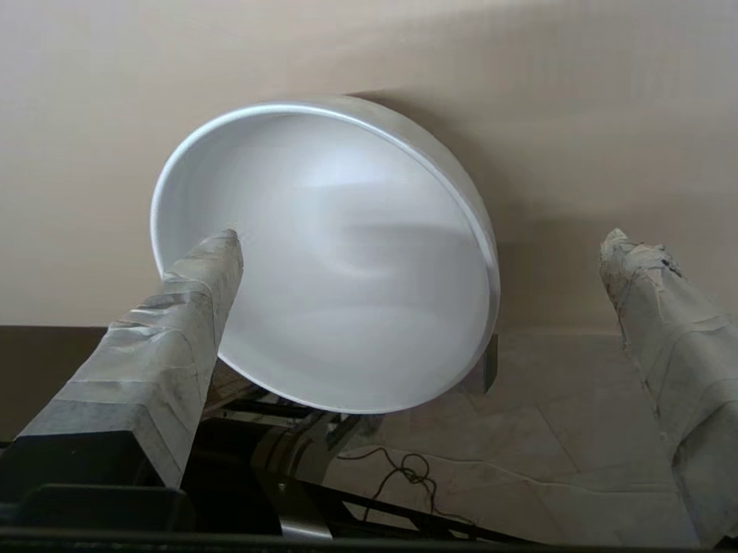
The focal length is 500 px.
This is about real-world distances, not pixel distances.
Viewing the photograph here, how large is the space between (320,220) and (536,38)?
102 millimetres

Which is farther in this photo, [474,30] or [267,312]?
[267,312]

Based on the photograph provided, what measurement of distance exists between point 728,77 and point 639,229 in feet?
0.193

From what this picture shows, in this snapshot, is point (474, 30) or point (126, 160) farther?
point (126, 160)

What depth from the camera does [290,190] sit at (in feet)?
0.635

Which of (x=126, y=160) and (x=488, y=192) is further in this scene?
(x=126, y=160)

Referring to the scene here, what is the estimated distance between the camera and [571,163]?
183 millimetres

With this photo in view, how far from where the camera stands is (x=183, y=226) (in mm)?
182

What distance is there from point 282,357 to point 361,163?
82mm

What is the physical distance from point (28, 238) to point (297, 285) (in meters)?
0.183

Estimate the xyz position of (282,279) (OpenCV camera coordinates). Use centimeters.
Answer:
(-3.5, 0.1, 20.4)

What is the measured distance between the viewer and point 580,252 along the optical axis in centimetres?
20.1

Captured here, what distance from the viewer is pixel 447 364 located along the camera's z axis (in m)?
0.171

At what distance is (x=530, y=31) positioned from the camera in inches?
6.39

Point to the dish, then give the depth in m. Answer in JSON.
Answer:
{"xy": [339, 261], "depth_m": 0.205}

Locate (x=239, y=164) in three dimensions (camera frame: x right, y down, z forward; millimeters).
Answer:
(-47, -40, 181)

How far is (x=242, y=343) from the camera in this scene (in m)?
0.197

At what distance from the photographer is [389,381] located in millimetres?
184
